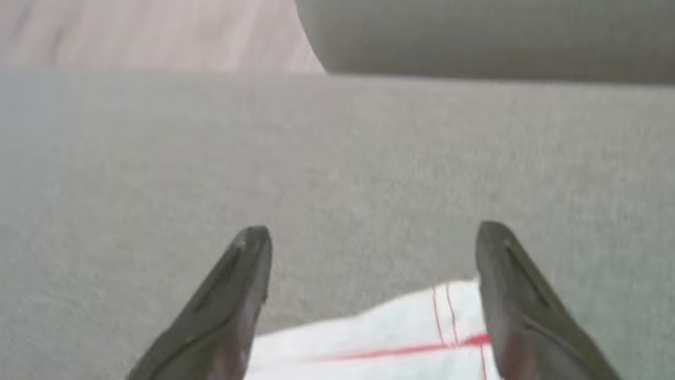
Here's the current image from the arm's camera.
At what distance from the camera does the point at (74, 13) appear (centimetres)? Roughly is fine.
112
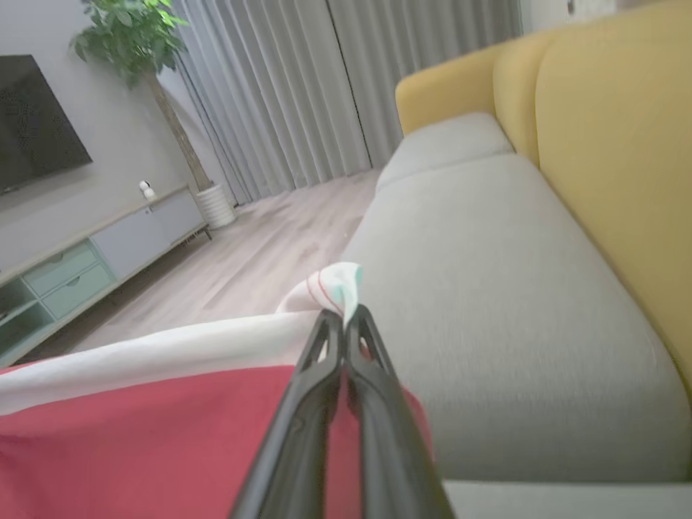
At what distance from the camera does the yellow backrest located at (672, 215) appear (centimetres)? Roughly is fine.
44
